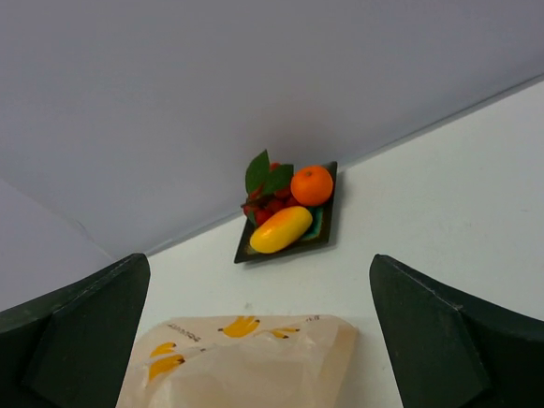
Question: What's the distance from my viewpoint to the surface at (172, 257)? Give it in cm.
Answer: Close to 91.2 cm.

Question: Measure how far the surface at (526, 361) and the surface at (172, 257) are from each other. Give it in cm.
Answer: Approximately 90.5 cm.

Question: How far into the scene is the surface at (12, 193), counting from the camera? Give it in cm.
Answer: 88.8 cm or so.

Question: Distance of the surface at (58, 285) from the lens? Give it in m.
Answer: 0.905 m from the camera.

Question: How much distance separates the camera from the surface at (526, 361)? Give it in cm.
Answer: It's 6.1 cm away.

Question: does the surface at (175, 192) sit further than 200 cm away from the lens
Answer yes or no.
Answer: no

